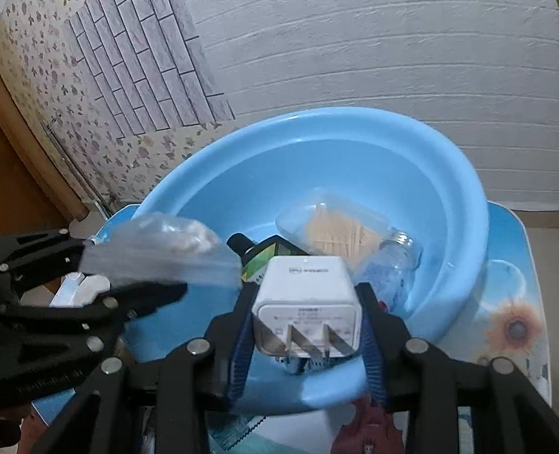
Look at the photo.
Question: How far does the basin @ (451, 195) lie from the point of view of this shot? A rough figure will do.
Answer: Around 6in

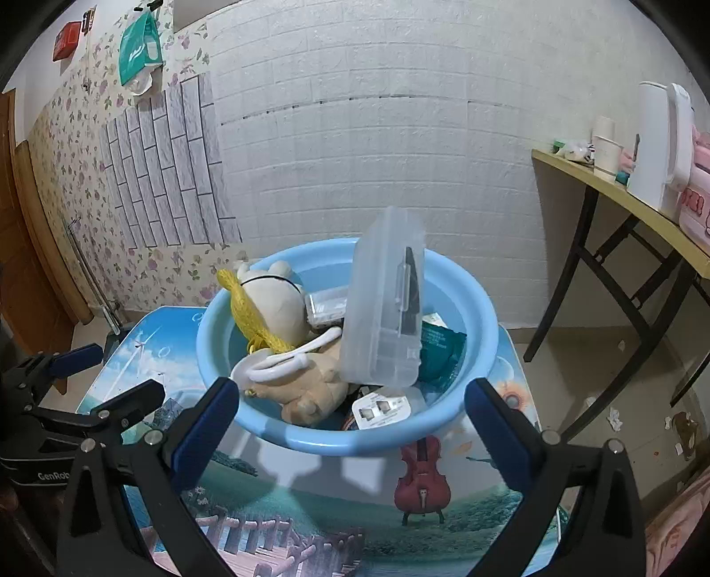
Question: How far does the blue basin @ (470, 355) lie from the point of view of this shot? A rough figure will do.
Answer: Around 7in

